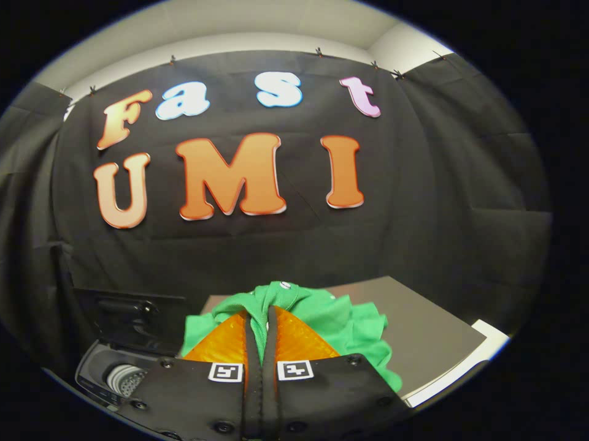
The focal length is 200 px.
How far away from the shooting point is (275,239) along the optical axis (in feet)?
2.288

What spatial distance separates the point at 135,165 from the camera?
572mm

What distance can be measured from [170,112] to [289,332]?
3.007 ft

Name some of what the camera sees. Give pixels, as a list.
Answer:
- grey table [427,331]
- small washing machine [108,373]
- bunched green garment [336,318]

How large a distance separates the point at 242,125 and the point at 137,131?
47.6cm

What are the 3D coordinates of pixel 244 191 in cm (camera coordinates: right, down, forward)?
(-17.1, -11.7, 66.6)

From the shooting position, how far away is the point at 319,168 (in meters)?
0.705

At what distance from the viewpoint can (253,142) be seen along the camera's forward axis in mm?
653

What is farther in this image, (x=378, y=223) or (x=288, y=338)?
(x=378, y=223)

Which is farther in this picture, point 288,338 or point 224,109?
point 224,109

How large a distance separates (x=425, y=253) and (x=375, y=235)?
37.7 cm

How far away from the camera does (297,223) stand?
0.707m

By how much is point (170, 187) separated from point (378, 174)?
0.819m

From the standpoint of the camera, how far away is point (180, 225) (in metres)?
0.632

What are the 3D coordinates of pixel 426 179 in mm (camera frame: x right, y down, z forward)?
(676, -233, 799)

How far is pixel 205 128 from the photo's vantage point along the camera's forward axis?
61.8cm

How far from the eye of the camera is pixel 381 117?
2.422 feet
